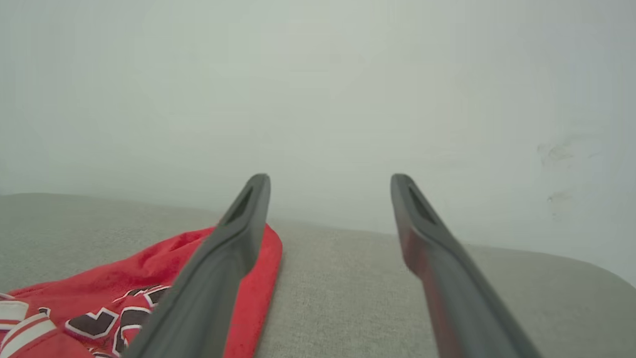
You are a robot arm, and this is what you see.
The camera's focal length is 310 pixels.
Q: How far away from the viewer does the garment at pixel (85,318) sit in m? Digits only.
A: 0.27
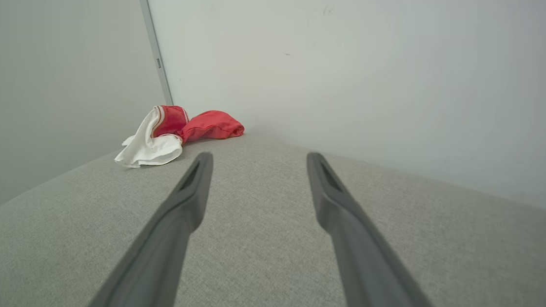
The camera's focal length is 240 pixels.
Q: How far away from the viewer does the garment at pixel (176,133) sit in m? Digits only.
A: 0.51
